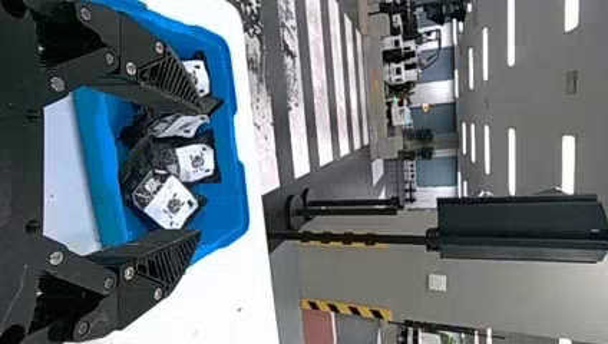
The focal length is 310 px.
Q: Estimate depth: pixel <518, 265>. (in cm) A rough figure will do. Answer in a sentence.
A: Measured from the camera, pixel <518, 265> is 215 cm away.
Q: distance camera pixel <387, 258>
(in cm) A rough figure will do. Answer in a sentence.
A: Pixel <387, 258> has a depth from the camera of 248 cm.
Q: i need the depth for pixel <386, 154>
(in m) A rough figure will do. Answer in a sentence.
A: Seen from the camera, pixel <386, 154> lies at a depth of 7.06 m.
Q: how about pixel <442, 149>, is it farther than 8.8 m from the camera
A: yes
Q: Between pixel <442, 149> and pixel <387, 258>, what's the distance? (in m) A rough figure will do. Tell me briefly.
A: Straight-line distance, pixel <442, 149> to pixel <387, 258>: 9.99 m.
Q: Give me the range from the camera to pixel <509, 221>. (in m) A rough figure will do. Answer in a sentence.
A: The camera sees pixel <509, 221> at a depth of 1.53 m.
